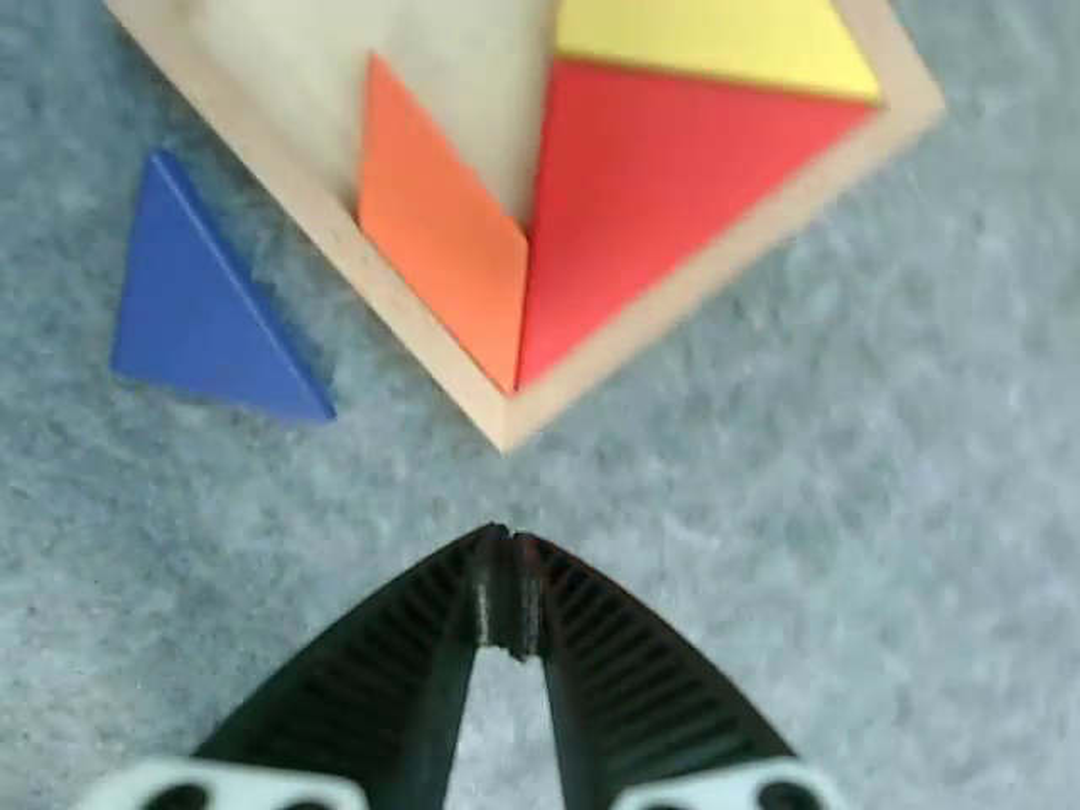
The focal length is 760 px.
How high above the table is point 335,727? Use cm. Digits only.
10.0
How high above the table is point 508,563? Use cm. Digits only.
6.3
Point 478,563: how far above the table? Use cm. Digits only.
6.7
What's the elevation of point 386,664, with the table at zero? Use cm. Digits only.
8.9
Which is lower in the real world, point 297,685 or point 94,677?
point 94,677
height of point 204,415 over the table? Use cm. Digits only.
0.0
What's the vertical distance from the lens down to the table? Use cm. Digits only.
17.3
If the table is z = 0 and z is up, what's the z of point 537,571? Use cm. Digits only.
6.9
